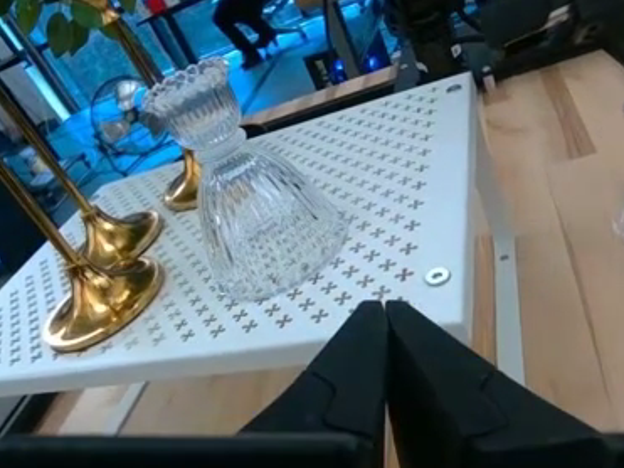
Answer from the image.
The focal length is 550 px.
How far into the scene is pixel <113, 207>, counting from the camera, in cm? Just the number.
44.8

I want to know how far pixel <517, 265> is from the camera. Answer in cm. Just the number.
40.5

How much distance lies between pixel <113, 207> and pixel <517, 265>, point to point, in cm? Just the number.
32.2

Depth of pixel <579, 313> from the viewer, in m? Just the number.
0.341

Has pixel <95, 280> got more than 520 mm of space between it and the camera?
nope

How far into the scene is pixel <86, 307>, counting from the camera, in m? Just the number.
0.289

